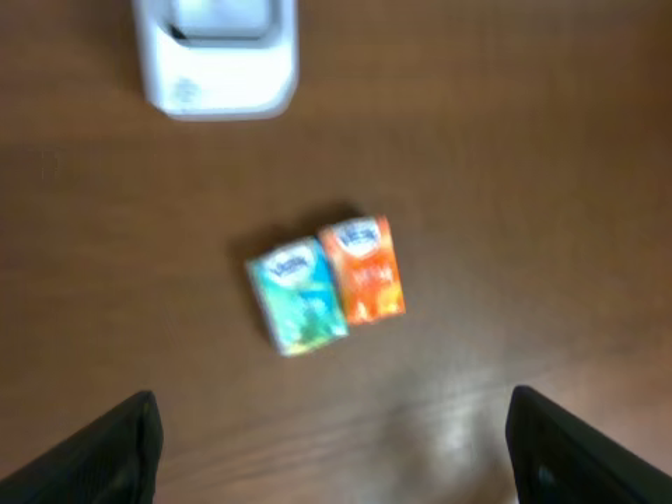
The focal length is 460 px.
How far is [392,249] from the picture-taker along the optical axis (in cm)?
35.2

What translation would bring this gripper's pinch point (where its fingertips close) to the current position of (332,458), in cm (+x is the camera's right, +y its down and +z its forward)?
(-0.2, 13.3, 27.0)

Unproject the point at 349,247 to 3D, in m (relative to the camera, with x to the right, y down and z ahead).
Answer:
(0.010, -0.004, 0.341)

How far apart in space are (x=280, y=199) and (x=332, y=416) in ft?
0.585

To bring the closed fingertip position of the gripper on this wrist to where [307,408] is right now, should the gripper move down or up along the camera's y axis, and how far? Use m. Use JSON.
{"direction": "down", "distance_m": 0.089}

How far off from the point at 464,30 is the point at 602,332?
340 mm

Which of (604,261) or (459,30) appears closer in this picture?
(459,30)

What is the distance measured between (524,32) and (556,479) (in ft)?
1.569

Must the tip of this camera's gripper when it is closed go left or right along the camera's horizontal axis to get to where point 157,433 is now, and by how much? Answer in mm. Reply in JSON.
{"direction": "left", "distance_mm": 37}

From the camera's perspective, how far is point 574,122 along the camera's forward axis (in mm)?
471

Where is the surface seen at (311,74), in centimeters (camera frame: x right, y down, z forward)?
(-2.0, -14.3, 36.6)

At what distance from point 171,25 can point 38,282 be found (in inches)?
7.20

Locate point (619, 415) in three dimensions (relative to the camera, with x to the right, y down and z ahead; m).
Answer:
(0.306, 0.176, 0.485)

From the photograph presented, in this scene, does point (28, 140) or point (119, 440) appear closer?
point (119, 440)

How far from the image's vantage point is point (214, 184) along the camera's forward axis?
1.102ft

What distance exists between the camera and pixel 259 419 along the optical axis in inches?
13.56

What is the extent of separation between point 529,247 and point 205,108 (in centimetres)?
32.4

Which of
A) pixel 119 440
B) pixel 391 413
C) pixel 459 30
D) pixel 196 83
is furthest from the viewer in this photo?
pixel 459 30

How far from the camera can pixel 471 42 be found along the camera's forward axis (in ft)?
1.395

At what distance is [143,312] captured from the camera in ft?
1.039

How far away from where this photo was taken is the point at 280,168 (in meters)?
0.355

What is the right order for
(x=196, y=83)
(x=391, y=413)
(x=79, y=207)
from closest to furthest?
(x=196, y=83)
(x=79, y=207)
(x=391, y=413)

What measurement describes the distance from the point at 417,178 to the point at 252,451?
0.260 m

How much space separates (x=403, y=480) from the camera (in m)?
0.388

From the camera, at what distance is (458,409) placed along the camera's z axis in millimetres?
410

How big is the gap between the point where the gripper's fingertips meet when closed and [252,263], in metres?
0.232

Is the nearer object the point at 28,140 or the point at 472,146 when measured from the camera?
the point at 28,140
